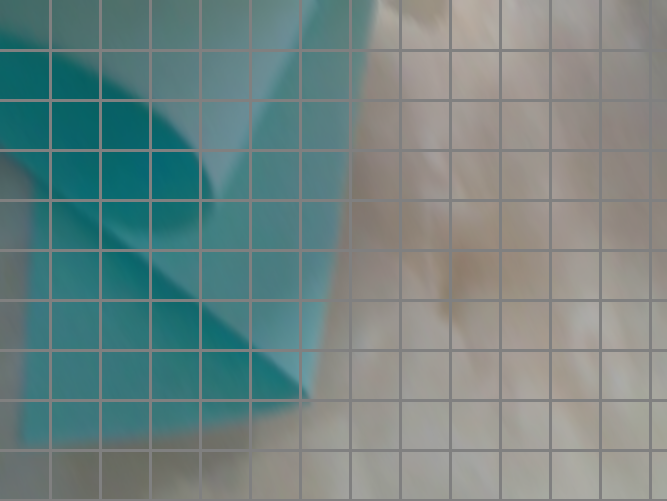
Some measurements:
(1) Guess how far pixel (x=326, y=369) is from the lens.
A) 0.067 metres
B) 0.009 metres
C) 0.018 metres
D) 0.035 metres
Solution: A)
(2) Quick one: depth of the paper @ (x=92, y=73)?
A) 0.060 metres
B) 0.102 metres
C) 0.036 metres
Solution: A)
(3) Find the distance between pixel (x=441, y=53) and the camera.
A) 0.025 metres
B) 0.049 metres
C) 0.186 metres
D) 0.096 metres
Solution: D)
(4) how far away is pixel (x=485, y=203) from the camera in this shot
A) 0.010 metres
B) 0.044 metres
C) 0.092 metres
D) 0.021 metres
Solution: C)
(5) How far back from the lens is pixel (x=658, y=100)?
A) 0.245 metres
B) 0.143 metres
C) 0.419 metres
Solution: B)
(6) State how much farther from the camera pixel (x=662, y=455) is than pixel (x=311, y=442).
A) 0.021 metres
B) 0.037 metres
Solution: B)
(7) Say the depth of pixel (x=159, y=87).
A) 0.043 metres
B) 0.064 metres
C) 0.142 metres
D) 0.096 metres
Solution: B)
